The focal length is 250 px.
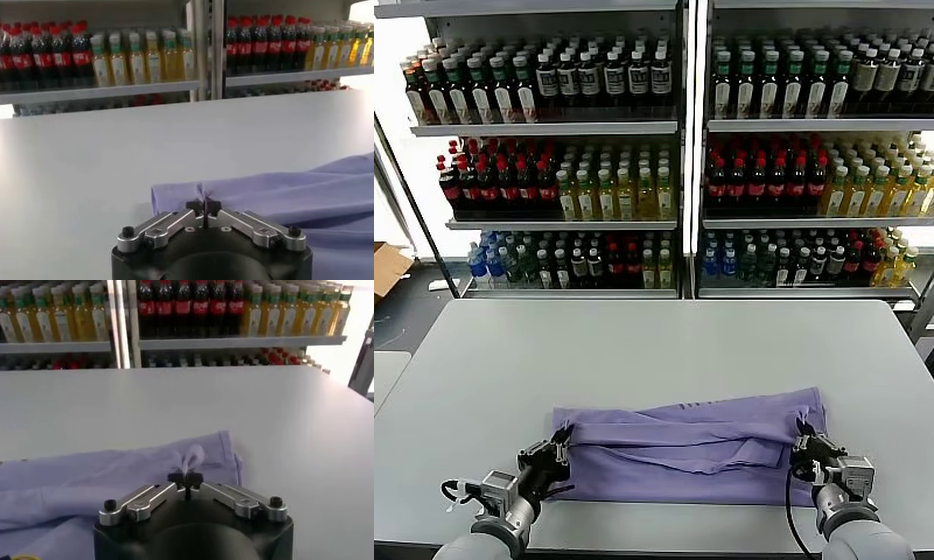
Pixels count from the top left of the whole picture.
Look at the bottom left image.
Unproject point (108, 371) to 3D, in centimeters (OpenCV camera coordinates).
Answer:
(-16.5, -10.3, 52.6)

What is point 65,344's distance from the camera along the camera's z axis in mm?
982

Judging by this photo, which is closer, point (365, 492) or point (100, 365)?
point (365, 492)

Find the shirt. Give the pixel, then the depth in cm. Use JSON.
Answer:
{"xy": [61, 481], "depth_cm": 25.6}

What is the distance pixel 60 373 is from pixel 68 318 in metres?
0.585

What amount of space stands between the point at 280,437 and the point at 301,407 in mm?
99

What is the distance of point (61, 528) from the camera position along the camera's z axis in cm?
23.0

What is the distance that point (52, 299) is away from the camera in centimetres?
95.8

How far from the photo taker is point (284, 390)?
453 millimetres

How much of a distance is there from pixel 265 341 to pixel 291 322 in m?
0.128

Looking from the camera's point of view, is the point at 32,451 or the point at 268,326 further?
the point at 268,326

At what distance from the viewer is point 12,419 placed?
36.0cm

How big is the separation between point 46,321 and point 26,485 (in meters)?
0.923

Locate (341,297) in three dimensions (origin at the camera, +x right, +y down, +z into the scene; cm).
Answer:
(61.2, -48.4, 101.9)

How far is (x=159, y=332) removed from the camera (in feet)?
3.373

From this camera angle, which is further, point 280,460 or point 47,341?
point 47,341

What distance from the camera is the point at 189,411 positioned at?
38.7 centimetres

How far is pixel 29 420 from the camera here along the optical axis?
35.9 cm
